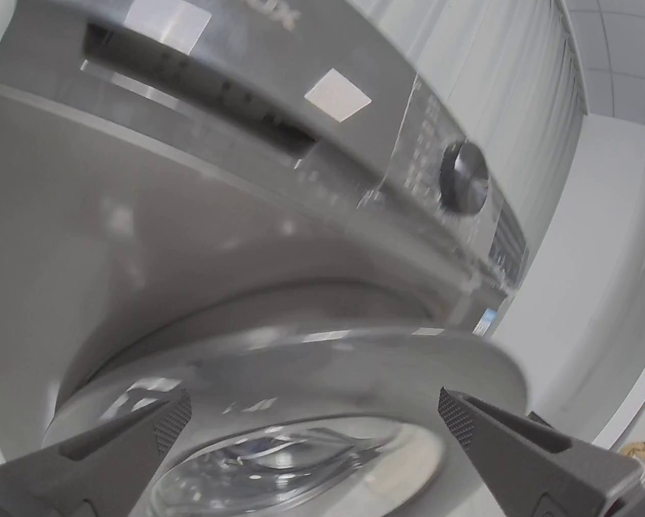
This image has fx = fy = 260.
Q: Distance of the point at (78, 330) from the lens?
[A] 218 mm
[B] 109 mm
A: B
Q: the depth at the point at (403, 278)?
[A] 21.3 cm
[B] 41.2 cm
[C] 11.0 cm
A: A
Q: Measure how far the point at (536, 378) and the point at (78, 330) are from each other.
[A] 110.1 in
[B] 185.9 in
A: A
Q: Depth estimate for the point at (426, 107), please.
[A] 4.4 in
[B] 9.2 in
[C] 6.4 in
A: C
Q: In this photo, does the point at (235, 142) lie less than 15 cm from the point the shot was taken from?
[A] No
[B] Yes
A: B
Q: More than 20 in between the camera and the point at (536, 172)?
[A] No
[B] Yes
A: B
